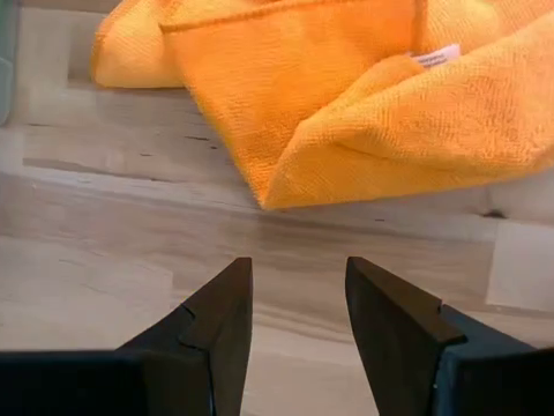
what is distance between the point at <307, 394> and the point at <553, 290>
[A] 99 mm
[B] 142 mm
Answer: [B]
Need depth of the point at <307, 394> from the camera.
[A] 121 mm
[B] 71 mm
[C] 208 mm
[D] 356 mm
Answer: [C]
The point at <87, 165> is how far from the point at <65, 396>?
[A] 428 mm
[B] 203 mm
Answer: [B]
